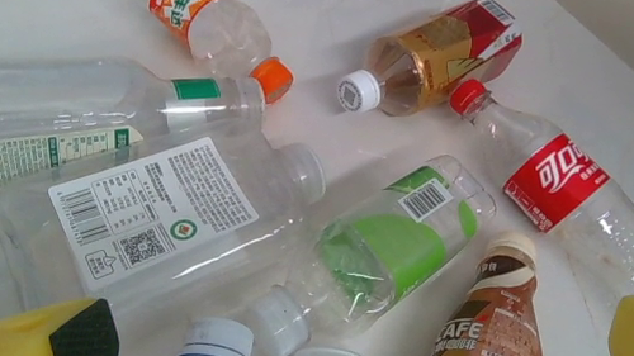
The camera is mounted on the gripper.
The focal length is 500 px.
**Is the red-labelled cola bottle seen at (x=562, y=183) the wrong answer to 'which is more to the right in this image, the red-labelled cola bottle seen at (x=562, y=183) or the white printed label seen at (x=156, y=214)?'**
no

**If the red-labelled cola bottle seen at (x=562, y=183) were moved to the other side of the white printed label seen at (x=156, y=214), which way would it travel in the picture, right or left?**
left

